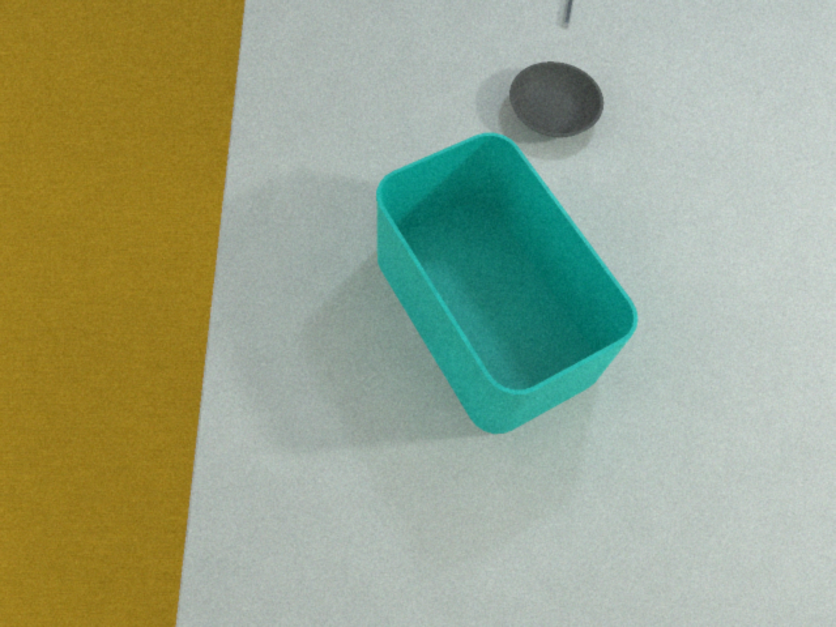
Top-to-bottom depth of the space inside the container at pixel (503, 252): 0.087 m
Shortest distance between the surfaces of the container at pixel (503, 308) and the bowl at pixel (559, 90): 0.074 m
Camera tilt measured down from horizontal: 65°
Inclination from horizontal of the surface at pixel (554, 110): 0°
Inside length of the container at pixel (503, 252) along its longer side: 0.179 m
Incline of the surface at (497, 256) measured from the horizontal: 0°
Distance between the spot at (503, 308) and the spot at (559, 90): 0.227 m
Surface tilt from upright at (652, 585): 90°
